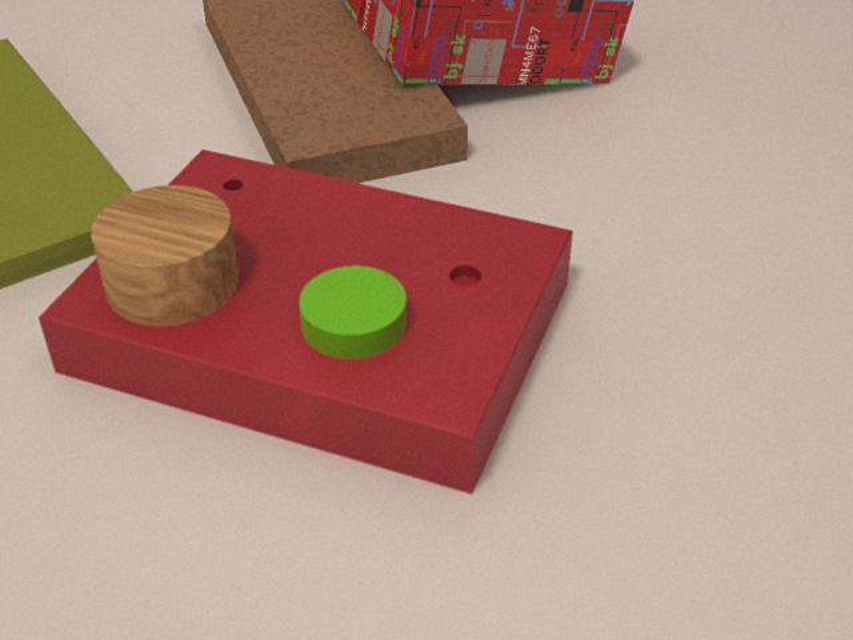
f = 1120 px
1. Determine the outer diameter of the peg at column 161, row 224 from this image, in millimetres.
31 millimetres.
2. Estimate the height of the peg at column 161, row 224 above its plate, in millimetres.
17 millimetres.
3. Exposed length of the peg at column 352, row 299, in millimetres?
7 millimetres.
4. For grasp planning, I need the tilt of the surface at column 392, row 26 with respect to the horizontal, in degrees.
79°.
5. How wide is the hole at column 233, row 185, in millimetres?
5 millimetres.
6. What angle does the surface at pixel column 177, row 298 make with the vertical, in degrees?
0°.
